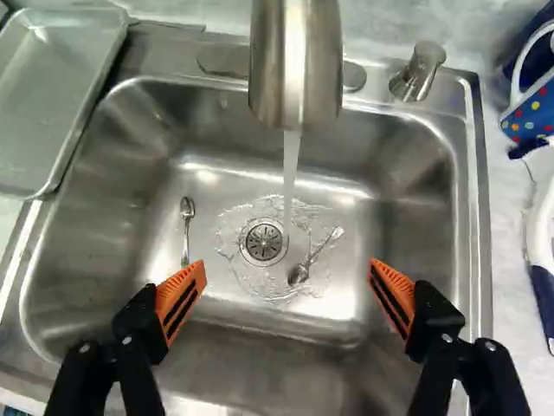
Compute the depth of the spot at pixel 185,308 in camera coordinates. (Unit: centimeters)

14.9 centimeters.

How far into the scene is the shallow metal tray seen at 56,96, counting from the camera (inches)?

12.0 inches.

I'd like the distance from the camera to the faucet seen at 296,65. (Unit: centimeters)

9.5 centimeters.

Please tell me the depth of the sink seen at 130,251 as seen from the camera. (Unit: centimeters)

42.2 centimeters.

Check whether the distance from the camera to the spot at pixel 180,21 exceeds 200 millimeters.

Yes.

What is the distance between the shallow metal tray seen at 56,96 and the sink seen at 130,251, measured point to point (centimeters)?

28.5 centimeters.

